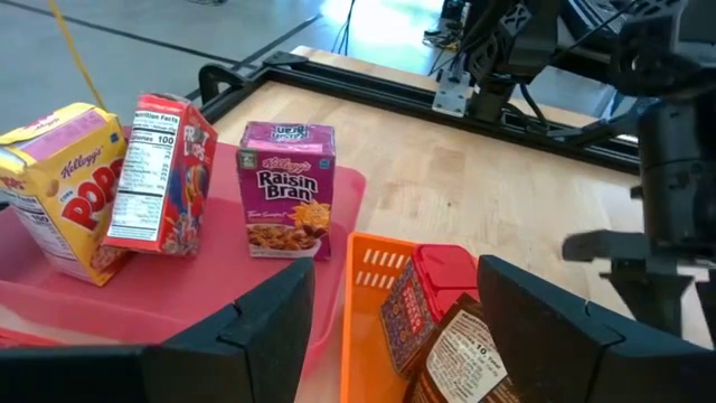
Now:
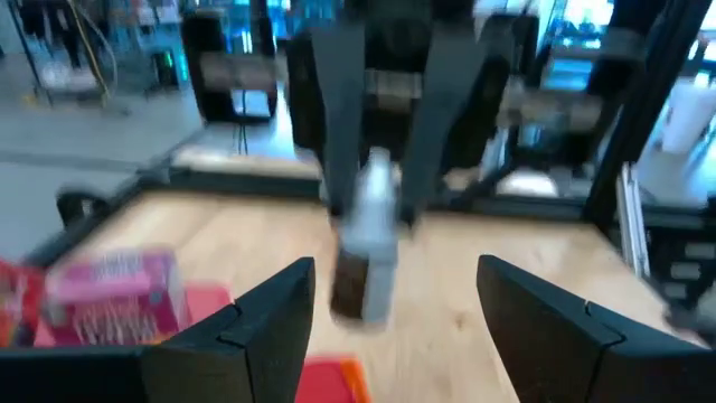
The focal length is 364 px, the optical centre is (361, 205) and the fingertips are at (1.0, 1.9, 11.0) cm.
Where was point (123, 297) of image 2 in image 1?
[300, 157]
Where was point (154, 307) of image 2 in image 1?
[321, 172]
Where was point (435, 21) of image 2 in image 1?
out of view
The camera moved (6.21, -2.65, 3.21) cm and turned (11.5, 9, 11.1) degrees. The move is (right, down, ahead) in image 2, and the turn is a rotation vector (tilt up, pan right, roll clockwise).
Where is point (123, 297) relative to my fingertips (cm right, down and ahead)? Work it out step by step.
Same point in image 1: (300, 157)
Lens distortion: small
With the camera's turn undone = (300, 157) rotated by (-11.5, -9, -11.1) degrees = (238, 248)
Parallax in x = 238 - 123 = 115 px
Pixels from centre = 238 - 361 = -123 px
Depth = (focal length * move right - pixels from centre * move ahead) / parallax = (364 * 6.21 - (-123) * 3.21) / 115 = (2260.44 - (-394.83)) / 115 = 2655.27 / 115 = 23.1 cm
Right of the camera ~ -15.3 cm
Down from the camera ~ 5.9 cm
From the fingertips = (right, down, depth) - fingertips = (-15.3, 5.9, 23.1) - (1.0, 1.9, 11.0) = (-16.3, 4.0, 12.1) cm
Is that point where the fingertips would close? no
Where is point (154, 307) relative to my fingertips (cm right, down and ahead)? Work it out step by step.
Same point in image 1: (321, 172)
Lens distortion: small
With the camera's turn undone = (321, 172) rotated by (-11.5, -9, -11.1) degrees = (263, 259)
Parallax in x = 263 - 154 = 109 px
Pixels from centre = 263 - 361 = -98 px
Depth = (focal length * move right - pixels from centre * move ahead) / parallax = (364 * 6.21 - (-98) * 3.21) / 109 = (2260.44 - (-314.58)) / 109 = 2575.02 / 109 = 23.6 cm
Right of the camera = (x - centre x) * depth / focal length = (154 - 361) * 23.6 / 364 = -13.4 cm
Down from the camera = (y - centre y) * depth / focal length = (307 - 205) * 23.6 / 364 = 6.6 cm
From the fingertips = (right, down, depth) - fingertips = (-13.4, 6.6, 23.6) - (1.0, 1.9, 11.0) = (-14.4, 4.7, 12.6) cm
Is that point where the fingertips would close? no
